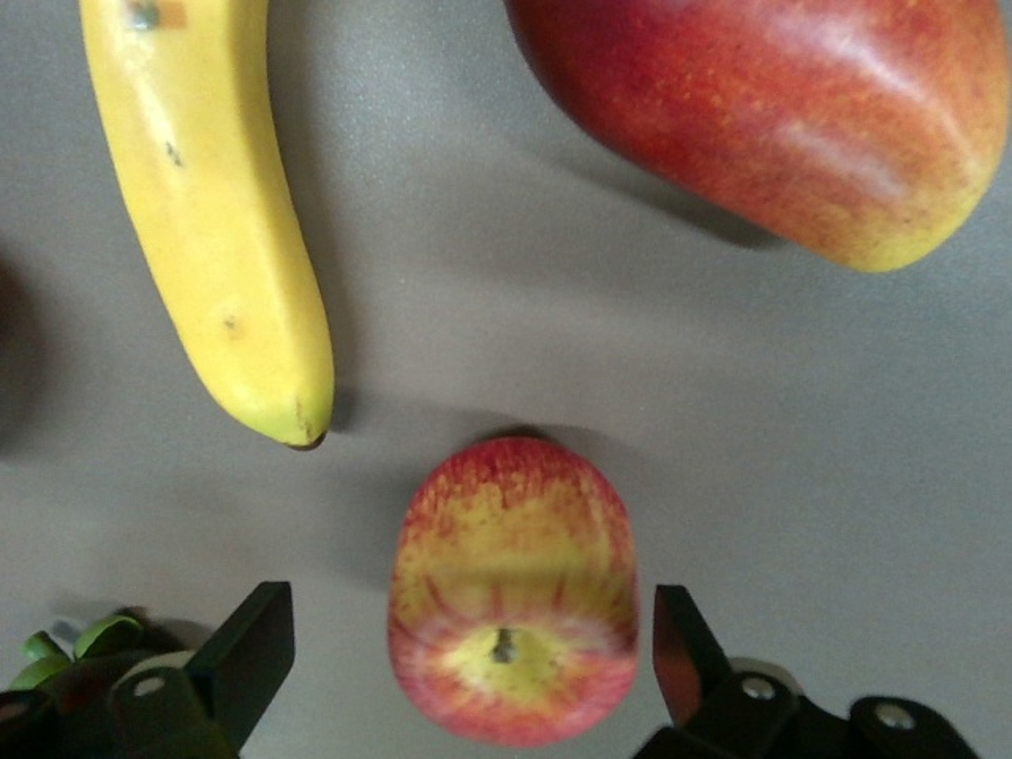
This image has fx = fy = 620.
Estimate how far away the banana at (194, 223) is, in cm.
14.1
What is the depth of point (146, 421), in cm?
19.5
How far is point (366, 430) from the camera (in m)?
0.19
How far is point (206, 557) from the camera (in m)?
0.21
